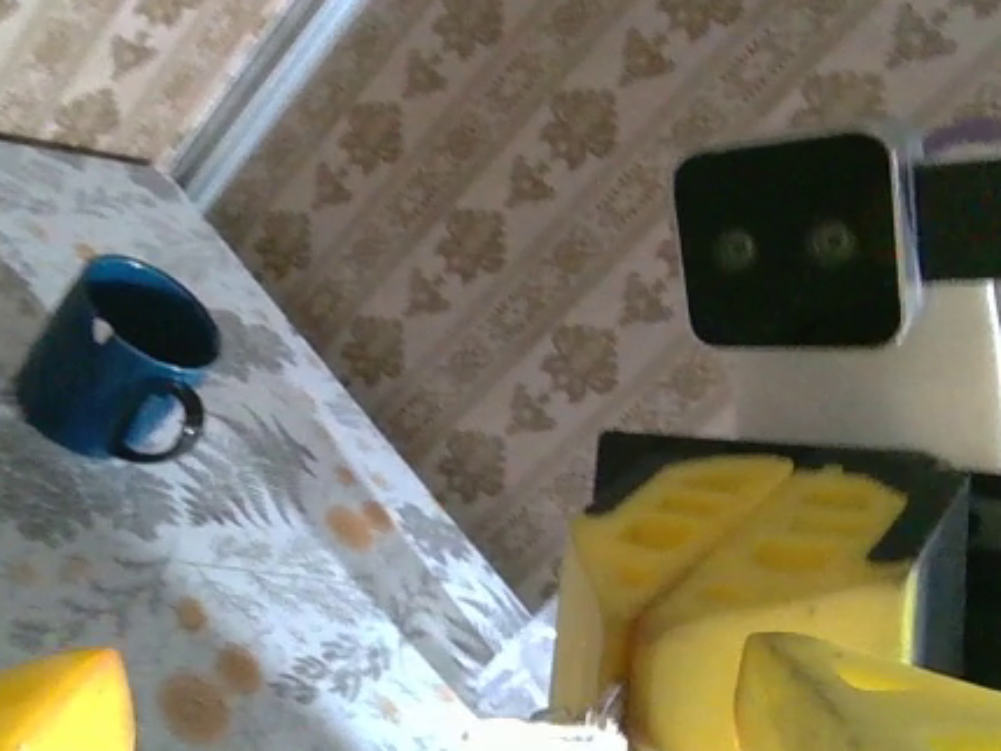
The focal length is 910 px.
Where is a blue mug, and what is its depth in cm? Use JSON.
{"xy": [117, 355], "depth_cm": 47.0}
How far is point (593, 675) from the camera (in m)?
0.11
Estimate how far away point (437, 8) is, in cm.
80.3
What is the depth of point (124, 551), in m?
0.48
